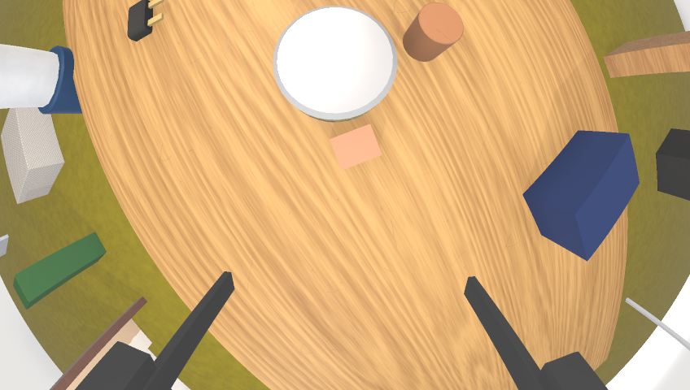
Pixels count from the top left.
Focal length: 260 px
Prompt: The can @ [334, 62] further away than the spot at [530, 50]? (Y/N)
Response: N

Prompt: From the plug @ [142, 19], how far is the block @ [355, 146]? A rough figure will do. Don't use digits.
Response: Twenty-four centimetres

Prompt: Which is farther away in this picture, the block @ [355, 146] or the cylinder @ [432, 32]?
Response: The block

